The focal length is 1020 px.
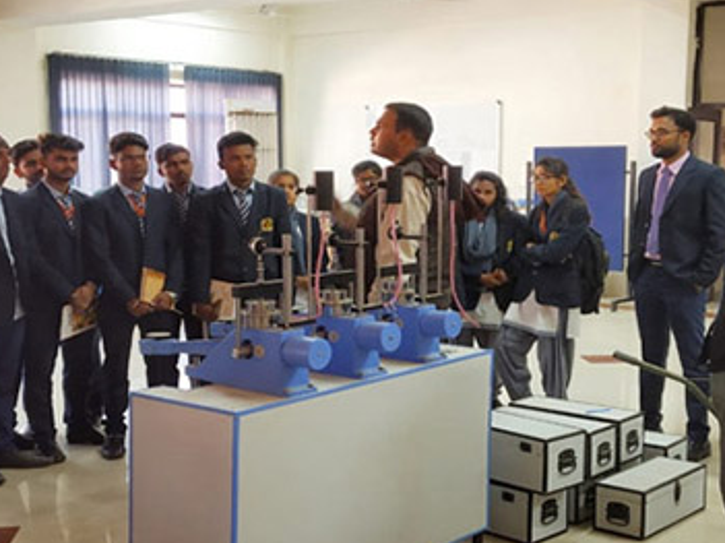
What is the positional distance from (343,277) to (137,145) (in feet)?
5.50

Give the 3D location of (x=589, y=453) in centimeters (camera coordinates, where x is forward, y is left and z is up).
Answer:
(373, -81, -65)

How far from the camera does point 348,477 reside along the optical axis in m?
2.86

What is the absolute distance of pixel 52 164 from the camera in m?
4.32

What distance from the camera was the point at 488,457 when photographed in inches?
135

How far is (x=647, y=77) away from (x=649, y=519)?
21.4ft

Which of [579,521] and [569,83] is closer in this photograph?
[579,521]

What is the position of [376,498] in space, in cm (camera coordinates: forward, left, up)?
(297, -4, -66)

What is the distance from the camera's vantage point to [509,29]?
34.2 feet

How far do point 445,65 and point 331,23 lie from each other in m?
1.50

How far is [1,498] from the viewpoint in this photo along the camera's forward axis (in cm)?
389

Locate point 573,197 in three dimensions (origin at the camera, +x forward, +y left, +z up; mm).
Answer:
(4614, -925, 328)

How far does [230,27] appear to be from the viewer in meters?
11.0

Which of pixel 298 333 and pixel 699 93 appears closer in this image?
pixel 298 333

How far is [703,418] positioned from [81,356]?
2.81m

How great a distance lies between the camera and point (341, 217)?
3.83m

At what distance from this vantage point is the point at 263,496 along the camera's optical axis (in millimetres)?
2593

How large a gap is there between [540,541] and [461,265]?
150cm

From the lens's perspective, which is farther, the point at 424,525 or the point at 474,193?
the point at 474,193

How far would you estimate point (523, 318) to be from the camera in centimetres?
475

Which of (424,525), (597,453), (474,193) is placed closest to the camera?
(424,525)

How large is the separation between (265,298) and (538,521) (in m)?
1.37

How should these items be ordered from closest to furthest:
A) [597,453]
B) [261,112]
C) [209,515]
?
[209,515]
[597,453]
[261,112]
